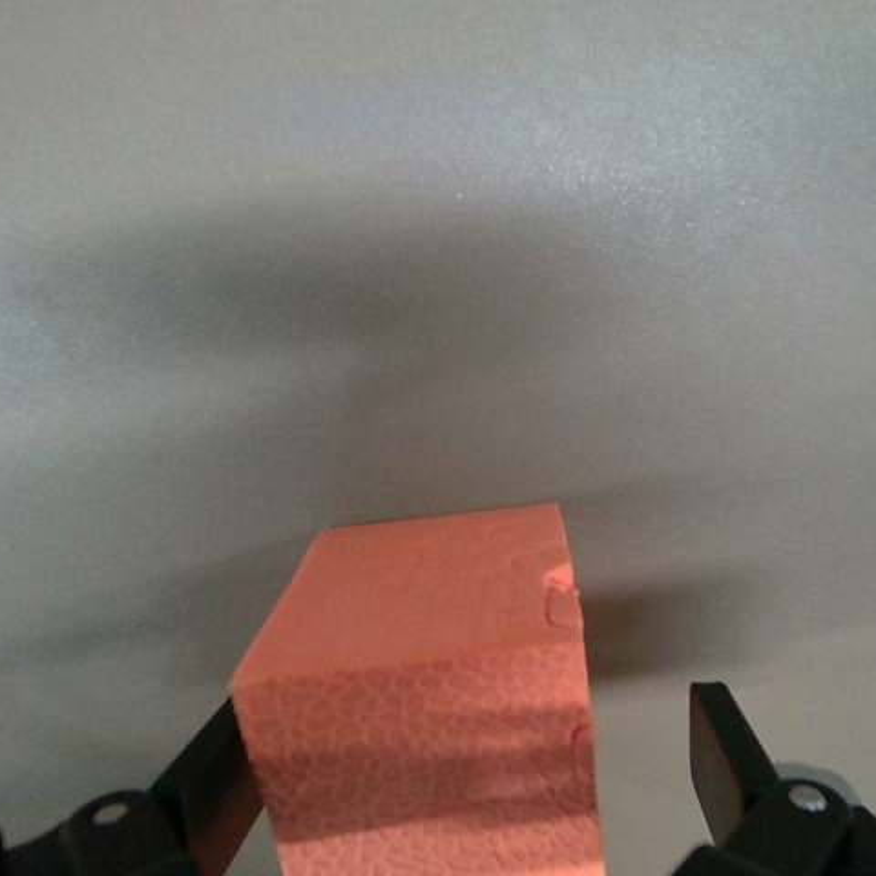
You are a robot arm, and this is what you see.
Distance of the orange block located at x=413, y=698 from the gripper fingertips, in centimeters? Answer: 5.5
